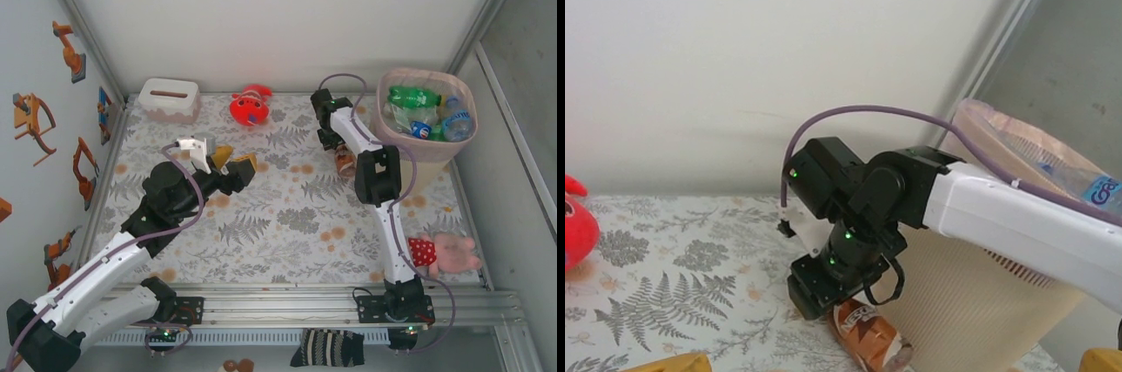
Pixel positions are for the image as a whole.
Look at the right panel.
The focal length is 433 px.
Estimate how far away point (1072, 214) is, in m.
0.323
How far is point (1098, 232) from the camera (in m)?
0.307
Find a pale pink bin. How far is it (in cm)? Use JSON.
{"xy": [984, 311], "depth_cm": 49.0}
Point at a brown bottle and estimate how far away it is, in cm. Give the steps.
Position in the image: (869, 338)
Edges: (851, 356), (887, 320)
Size in the image = √((887 − 851)² + (356 − 320)²) = 51 px
Actual size ≈ 6.0 cm
Depth = focal length × actual size / size in the image = 433 × 6.0 / 51 = 50.9 cm
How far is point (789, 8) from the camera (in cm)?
60.1
